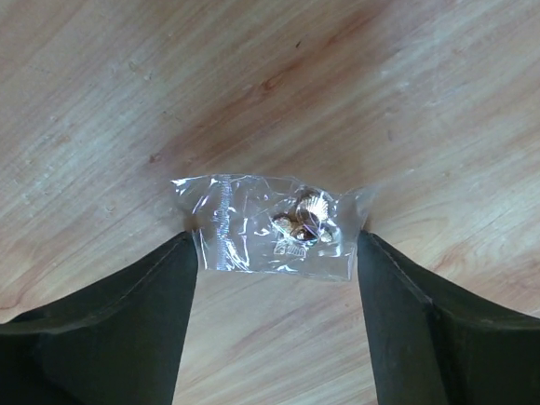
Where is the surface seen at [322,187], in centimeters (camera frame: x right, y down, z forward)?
(1.8, -0.5, 13.7)

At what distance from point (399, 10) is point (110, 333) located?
0.102m

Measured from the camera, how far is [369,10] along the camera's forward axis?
0.334 feet

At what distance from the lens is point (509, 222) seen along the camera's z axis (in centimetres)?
14.7

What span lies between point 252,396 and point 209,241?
119 mm

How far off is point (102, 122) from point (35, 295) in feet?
0.310

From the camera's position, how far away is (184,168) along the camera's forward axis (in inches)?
5.20

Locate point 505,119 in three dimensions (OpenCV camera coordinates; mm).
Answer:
(73, -26, 121)

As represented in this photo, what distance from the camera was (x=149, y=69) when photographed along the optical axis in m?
0.111

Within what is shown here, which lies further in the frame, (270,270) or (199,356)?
(199,356)

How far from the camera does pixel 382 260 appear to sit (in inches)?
4.33

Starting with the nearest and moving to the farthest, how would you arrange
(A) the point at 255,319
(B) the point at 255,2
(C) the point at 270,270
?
1. (B) the point at 255,2
2. (C) the point at 270,270
3. (A) the point at 255,319

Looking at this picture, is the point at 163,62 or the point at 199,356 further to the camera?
the point at 199,356

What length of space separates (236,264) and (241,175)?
1.69 inches

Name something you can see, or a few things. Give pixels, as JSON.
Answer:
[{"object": "small clear bag", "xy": [253, 228]}]

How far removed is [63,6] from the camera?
0.332ft

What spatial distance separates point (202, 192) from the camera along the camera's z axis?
0.138m

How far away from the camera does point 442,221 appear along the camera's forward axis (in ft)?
0.480
